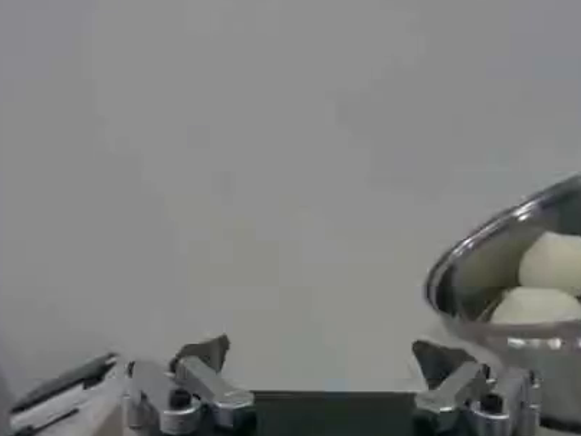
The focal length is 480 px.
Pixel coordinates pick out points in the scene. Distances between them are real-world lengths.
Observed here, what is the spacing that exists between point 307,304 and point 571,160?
1.372 ft

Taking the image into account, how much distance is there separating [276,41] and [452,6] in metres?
0.232

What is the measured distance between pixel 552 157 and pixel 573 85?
0.311ft

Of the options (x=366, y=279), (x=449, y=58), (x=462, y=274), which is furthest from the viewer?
(x=366, y=279)

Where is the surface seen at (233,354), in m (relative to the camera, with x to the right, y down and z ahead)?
(-0.088, 0.213, 0.735)

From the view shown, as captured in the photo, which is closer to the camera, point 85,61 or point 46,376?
point 85,61

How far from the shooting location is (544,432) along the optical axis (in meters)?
0.287

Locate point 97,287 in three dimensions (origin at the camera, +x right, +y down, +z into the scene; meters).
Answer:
(-0.296, 0.106, 0.730)

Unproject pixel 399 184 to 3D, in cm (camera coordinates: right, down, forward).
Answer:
(15.3, -4.6, 66.3)

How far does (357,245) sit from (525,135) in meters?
0.271

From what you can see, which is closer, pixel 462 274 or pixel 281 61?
pixel 462 274

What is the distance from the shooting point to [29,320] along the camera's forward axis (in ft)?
2.452

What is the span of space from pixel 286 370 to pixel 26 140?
1.696 feet

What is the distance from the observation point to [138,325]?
0.738m

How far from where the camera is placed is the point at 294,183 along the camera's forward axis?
2.220ft

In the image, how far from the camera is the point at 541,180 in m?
0.641

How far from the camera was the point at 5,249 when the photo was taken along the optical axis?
2.392 feet

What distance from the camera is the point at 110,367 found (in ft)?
2.359

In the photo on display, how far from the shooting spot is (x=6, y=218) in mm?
720

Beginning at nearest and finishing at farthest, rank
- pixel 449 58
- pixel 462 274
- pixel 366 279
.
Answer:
pixel 462 274
pixel 449 58
pixel 366 279

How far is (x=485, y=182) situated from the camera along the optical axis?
0.650m

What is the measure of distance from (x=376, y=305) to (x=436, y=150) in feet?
0.788

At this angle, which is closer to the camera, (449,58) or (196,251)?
(449,58)
